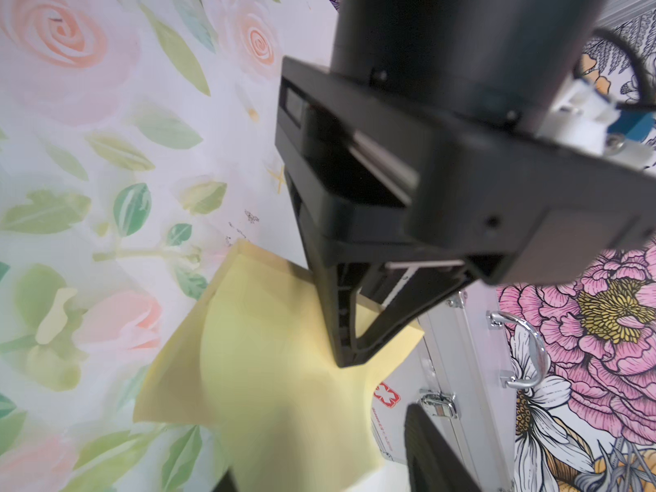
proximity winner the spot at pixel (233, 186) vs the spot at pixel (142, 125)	The spot at pixel (142, 125).
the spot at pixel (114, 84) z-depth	20cm.
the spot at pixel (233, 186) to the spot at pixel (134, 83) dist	9cm.
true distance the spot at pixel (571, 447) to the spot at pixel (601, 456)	4cm.
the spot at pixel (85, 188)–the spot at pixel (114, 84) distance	7cm.
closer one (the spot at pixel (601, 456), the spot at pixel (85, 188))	The spot at pixel (85, 188).
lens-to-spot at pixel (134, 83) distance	21cm.
